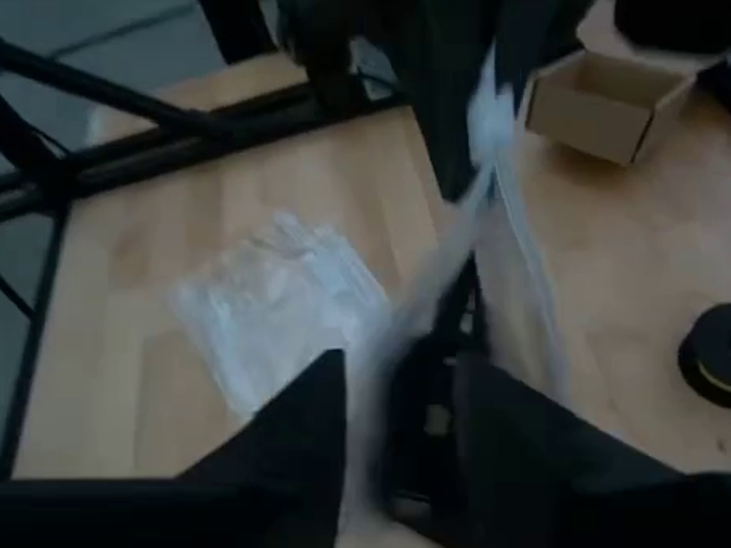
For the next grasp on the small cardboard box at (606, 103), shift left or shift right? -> right
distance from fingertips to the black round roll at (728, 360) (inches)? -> 13.4
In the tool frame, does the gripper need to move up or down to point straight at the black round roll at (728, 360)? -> down
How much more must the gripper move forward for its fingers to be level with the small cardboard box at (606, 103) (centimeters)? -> 36.2
